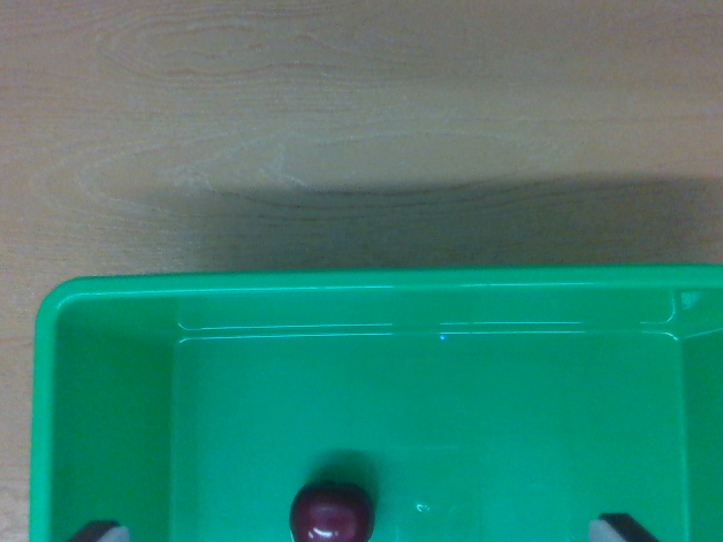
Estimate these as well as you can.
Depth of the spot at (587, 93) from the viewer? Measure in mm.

470 mm.

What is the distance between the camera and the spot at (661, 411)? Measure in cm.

43.9 cm.

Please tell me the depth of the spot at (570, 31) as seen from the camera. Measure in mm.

474 mm.

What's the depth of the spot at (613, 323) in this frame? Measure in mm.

441 mm.

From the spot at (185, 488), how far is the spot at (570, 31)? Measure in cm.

39.6 cm.

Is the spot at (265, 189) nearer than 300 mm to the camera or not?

No.

